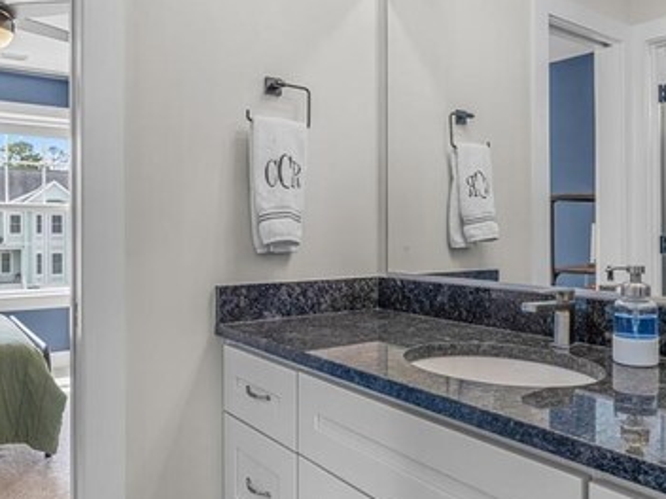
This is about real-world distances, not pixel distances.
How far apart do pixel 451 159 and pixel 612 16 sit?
0.61m

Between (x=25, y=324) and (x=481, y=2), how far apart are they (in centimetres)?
439

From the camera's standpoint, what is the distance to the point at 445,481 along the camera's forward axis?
93 centimetres

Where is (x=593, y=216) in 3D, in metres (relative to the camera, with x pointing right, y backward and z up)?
(0.64, -1.39, 0.08)

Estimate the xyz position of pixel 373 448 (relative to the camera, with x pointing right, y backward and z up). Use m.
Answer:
(0.08, -1.08, -0.37)

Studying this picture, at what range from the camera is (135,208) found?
149cm

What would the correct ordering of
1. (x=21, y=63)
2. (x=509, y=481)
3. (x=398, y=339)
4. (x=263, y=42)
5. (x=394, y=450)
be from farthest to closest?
(x=21, y=63) > (x=263, y=42) > (x=398, y=339) > (x=394, y=450) > (x=509, y=481)

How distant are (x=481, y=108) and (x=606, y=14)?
447 millimetres

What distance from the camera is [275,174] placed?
163cm

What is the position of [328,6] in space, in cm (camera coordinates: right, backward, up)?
(-1, -182, 76)

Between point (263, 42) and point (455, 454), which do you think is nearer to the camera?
point (455, 454)

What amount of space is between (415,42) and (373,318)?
89cm

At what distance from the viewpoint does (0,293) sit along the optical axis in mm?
4604

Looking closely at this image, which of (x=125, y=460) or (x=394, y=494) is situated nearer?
(x=394, y=494)

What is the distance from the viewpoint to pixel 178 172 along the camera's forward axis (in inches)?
61.0

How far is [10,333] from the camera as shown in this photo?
318 centimetres

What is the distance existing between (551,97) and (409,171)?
52 centimetres

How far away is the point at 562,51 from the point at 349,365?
0.94m

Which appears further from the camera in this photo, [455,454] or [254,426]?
[254,426]

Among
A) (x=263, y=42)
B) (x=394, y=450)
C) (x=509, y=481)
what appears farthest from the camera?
(x=263, y=42)

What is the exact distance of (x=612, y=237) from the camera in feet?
4.42

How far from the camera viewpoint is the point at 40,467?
2965mm

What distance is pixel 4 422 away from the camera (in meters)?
2.85
